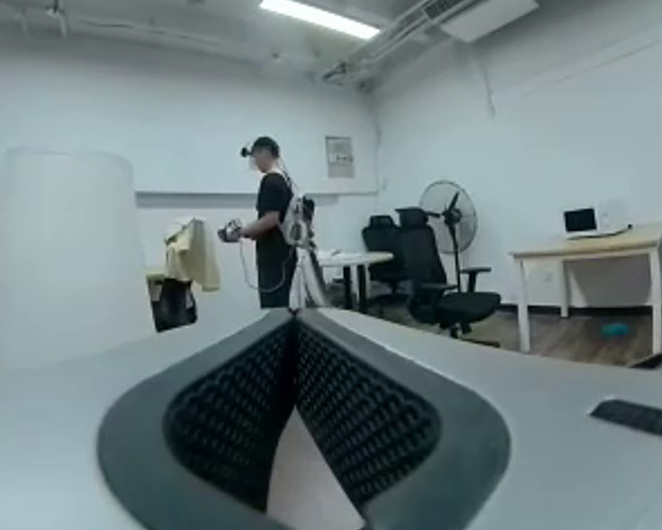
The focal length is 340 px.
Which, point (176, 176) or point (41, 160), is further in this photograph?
point (176, 176)

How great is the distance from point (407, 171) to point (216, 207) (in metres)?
2.59

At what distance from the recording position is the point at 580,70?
2486 millimetres

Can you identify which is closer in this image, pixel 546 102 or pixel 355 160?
pixel 546 102

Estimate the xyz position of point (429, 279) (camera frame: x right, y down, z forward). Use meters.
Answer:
(0.756, 0.131, 2.676)

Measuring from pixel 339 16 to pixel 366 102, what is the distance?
2451 millimetres

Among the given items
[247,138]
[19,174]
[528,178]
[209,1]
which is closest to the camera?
[19,174]

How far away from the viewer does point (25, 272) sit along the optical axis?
19.8cm

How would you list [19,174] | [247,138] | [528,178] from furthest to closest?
[247,138] > [528,178] > [19,174]

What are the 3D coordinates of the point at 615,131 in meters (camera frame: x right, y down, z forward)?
(2.591, -0.967, 2.419)

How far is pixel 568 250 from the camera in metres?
2.15

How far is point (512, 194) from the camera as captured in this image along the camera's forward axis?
11.125 ft

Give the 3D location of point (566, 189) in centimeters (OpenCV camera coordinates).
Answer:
(228.7, -57.3, 293.0)

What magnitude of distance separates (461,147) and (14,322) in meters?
4.25

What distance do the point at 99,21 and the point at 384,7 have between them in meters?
3.12

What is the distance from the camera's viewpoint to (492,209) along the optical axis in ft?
11.90

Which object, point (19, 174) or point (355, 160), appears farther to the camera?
point (355, 160)

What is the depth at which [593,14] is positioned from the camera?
2179 mm

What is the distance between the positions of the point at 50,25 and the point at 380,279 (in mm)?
4912

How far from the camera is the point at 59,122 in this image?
257.1 centimetres

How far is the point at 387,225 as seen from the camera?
4720 mm

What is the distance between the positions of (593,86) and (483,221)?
1.82 meters

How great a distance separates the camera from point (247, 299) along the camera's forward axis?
4.11m
